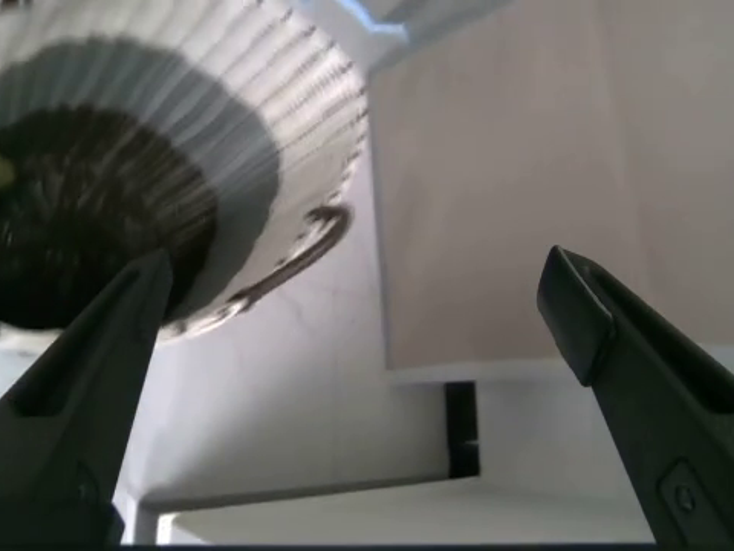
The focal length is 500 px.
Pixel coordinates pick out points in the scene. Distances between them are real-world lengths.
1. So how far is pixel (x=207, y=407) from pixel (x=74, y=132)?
~483 mm
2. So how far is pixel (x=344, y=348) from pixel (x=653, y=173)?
~660 mm
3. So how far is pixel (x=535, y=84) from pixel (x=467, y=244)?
~350 mm
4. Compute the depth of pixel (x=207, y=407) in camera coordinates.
Around 830 mm.
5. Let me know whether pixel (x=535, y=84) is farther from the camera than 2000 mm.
no
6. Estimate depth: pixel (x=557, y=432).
Pixel (x=557, y=432) sits about 1046 mm away.
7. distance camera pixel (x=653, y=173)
895 mm.
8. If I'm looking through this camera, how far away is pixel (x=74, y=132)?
Roughly 654 mm.
